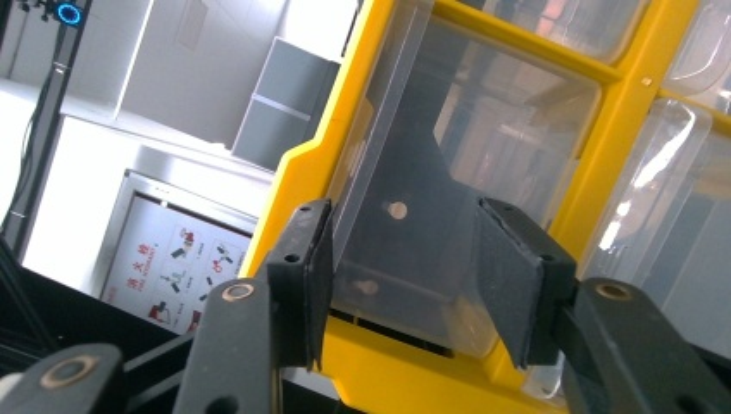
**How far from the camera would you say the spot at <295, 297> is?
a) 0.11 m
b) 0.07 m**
b) 0.07 m

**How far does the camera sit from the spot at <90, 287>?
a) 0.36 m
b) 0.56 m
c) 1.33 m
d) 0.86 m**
c) 1.33 m

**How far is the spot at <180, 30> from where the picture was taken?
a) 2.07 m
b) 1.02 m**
a) 2.07 m

